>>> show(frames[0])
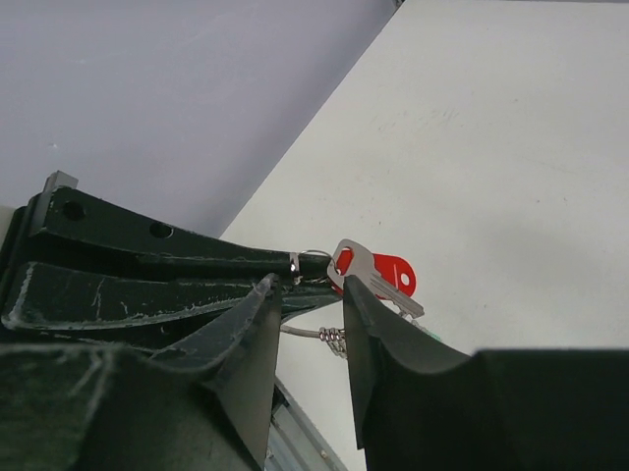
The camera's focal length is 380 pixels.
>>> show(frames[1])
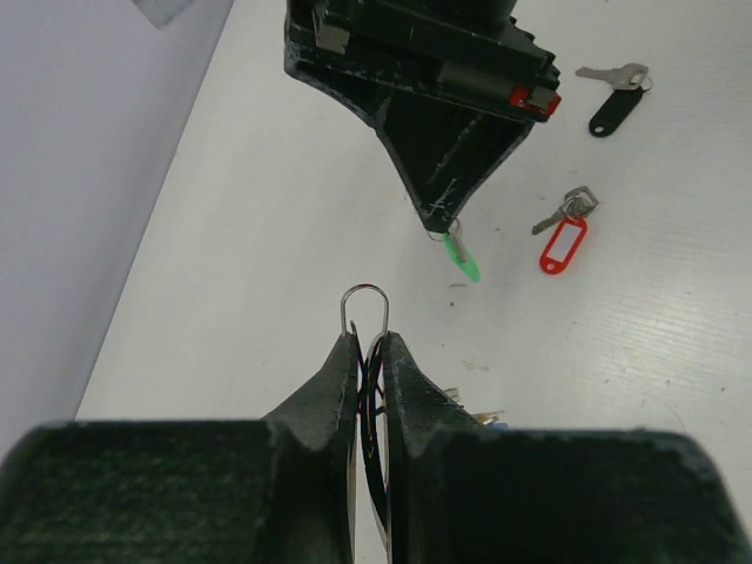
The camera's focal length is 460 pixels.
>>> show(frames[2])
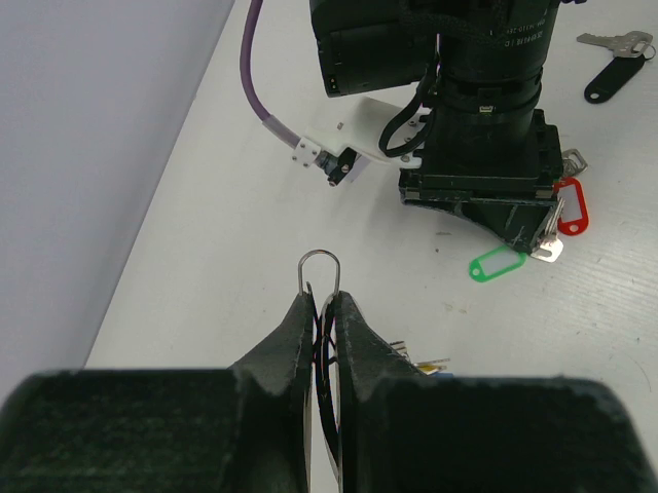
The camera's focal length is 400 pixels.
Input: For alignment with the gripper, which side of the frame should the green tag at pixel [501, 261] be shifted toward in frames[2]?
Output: left
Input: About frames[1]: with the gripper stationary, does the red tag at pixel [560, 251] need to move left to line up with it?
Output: yes
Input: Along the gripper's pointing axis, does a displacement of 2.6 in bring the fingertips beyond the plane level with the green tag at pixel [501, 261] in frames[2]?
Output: no
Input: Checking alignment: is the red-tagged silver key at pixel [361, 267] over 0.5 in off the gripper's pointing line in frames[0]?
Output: yes
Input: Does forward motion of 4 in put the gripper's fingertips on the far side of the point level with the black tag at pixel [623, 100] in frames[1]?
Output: no
